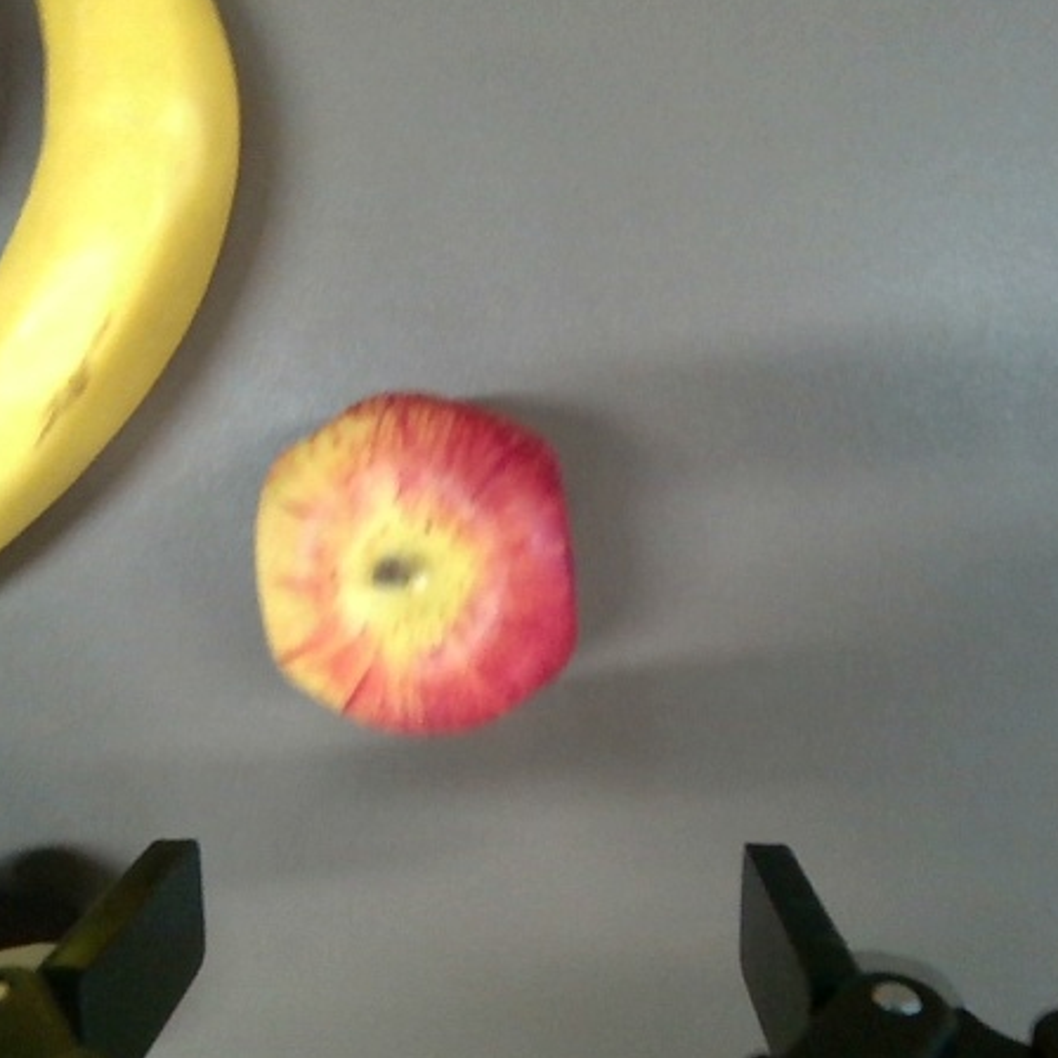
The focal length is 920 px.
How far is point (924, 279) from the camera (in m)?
0.221
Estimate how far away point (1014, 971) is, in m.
0.245
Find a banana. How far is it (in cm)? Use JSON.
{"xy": [79, 319], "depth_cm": 19.0}
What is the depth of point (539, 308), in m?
0.224
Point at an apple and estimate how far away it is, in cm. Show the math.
Pixel: (414, 563)
Opposite edges: (415, 393), (415, 733)
Span in pixels = 733 - 393 = 340 px
True span: about 6.5 cm
Depth = focal length * true span / span in pixels = 920 * 6.5 / 340 = 17.6 cm
